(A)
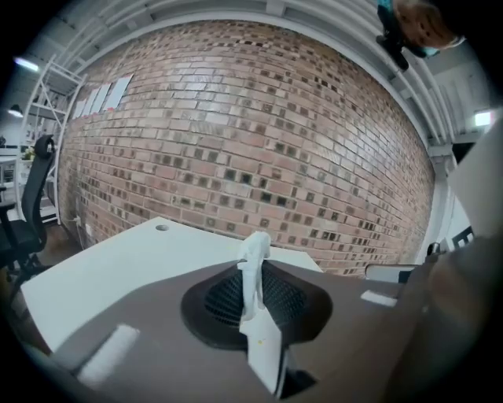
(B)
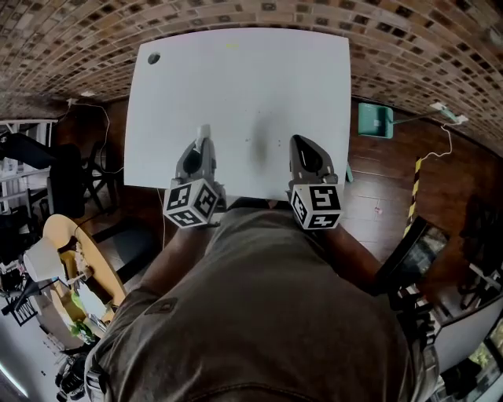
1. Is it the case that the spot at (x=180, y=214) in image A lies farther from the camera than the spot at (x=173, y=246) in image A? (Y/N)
Y
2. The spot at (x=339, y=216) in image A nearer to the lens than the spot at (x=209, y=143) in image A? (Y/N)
N
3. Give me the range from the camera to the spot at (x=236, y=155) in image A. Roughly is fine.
52 cm
